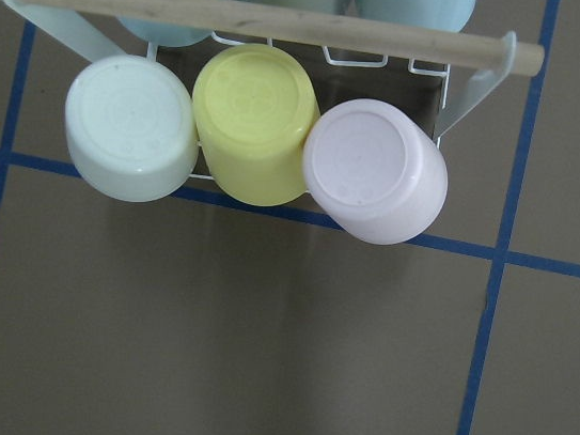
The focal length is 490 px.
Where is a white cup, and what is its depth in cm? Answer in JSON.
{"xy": [375, 171], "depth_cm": 22.2}
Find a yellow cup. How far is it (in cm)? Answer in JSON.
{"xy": [256, 109], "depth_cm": 22.6}
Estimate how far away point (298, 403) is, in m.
0.39
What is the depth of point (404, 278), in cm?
38.6
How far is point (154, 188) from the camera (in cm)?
26.0
